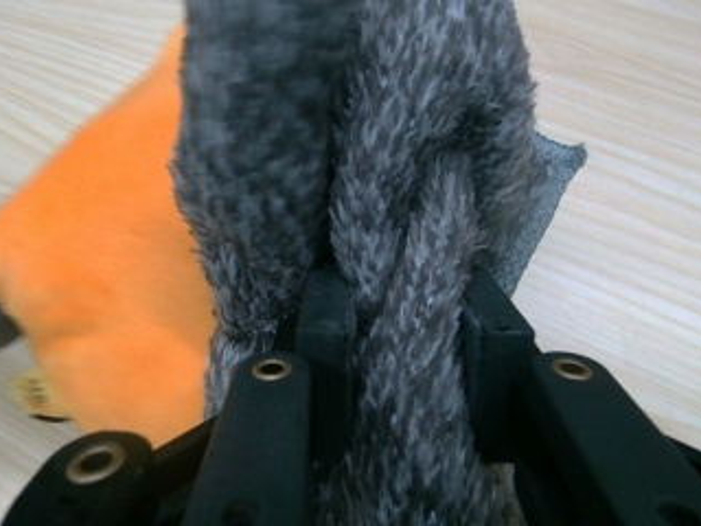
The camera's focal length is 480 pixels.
(1) Tell me the distance from the viewpoint to pixel [647, 156].
Solution: 229 mm
(2) Based on this photo, what's the distance between pixel [331, 163] and the orange plush near [95, 272]?
Solution: 60 mm
(3) Compare the depth of the orange plush near [95, 272] and pixel [393, 90]; which is closer to the camera?
Solution: Pixel [393, 90]
